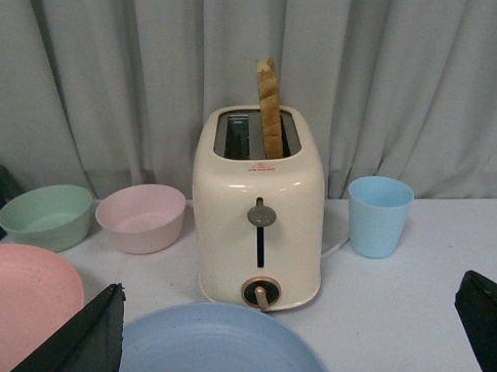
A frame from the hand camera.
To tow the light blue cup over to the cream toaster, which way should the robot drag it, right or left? left
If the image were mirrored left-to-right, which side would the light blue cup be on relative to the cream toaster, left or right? left
